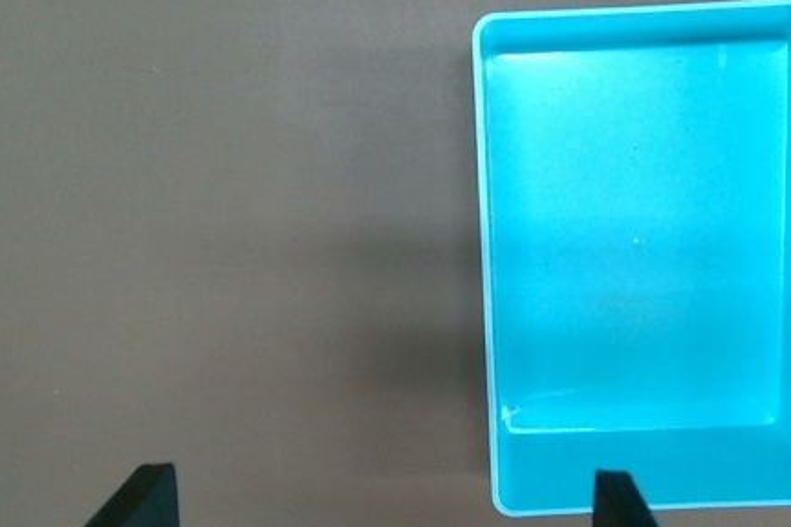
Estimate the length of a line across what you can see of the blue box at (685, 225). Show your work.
True size ≈ 31.8 cm
Edge pixels: (677, 6), (697, 506)
Apparent size = √((697 - 677)² + (506 - 6)²) = 500 px
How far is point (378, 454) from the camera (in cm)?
56.1
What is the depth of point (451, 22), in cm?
51.3
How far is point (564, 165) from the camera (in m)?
0.526
